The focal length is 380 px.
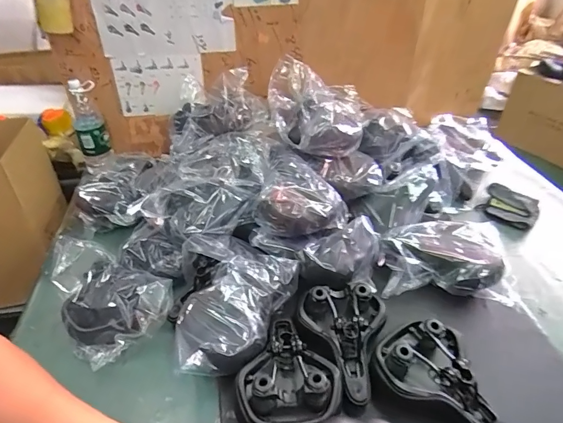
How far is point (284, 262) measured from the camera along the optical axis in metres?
0.809

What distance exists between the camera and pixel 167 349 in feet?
2.665

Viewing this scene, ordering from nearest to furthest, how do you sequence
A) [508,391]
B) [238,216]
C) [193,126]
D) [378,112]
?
[508,391] < [238,216] < [193,126] < [378,112]

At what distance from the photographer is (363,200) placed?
1023mm

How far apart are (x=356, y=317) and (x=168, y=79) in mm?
953

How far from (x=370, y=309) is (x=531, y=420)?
335 millimetres

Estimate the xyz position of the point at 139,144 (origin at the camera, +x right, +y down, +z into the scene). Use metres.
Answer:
(-0.511, -0.241, 1.366)

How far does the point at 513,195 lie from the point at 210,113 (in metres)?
0.926

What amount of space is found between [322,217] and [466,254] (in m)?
0.328

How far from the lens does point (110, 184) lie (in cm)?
107.9

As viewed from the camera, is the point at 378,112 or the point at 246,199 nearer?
the point at 246,199

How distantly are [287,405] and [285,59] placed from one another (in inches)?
31.81

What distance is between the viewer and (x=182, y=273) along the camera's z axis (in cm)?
87.9

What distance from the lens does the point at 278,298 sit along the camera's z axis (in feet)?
2.692

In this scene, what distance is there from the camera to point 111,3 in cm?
109.3

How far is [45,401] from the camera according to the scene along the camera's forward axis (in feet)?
1.469

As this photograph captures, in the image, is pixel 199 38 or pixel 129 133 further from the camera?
pixel 129 133

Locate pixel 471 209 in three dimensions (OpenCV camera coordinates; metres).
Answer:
(0.566, -0.007, 1.149)

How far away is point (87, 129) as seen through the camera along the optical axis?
4.004 feet

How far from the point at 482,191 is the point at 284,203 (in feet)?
2.288

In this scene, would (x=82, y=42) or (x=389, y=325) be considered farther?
(x=82, y=42)

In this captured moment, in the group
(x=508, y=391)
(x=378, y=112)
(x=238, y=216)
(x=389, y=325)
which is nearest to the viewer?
(x=508, y=391)

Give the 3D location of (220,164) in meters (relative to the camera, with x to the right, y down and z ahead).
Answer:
(-0.157, -0.123, 0.989)
